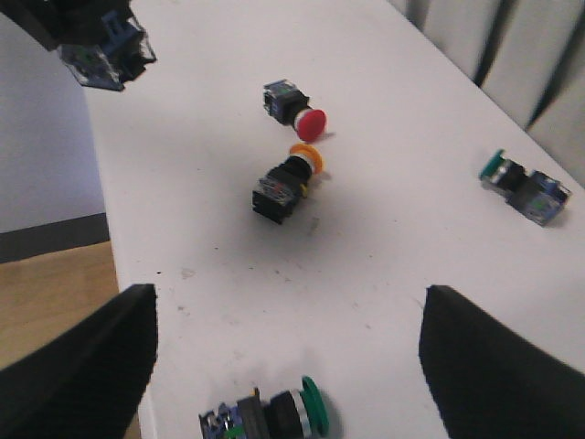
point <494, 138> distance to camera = 20.5 inches
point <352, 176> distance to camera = 18.3 inches
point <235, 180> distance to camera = 17.5 inches
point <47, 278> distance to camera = 46.4 inches
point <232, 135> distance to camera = 19.2 inches
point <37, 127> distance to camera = 36.5 inches
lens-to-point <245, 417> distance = 11.0 inches
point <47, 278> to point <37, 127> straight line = 17.5 inches
